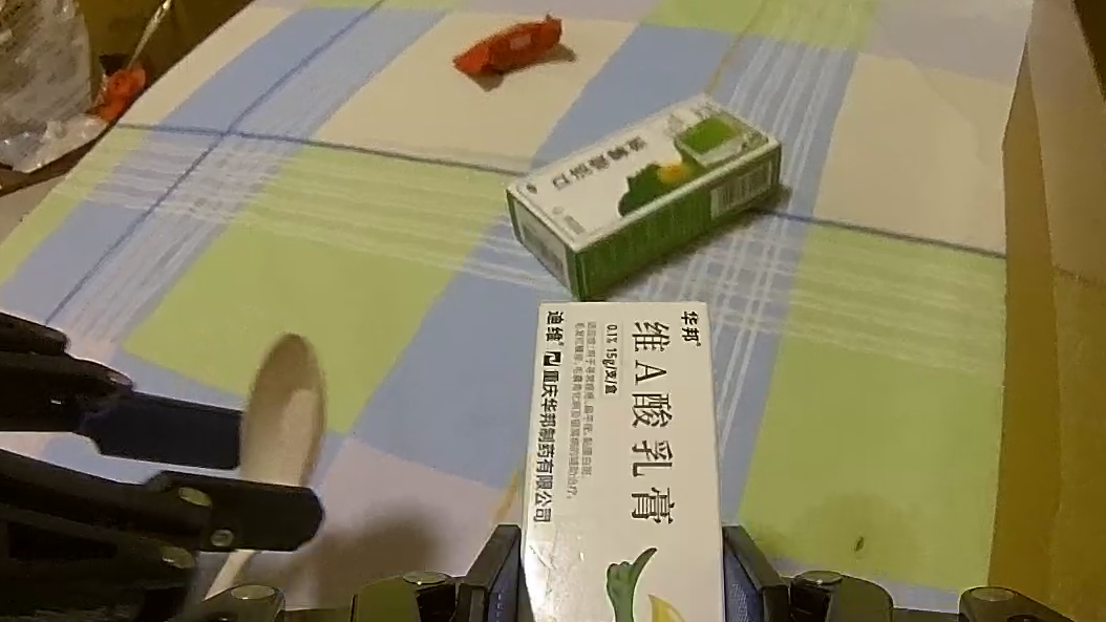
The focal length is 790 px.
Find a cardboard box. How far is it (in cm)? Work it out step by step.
Pixel: (623, 594)
Edge pixels: (523, 532), (720, 532)
Span in pixels = 720 - 523 = 197 px
Actual span ≈ 3.4 cm
Depth = focal length × actual span / span in pixels = 790 × 3.4 / 197 = 13.6 cm
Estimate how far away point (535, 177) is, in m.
0.336
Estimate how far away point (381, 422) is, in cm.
29.1
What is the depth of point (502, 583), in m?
0.115
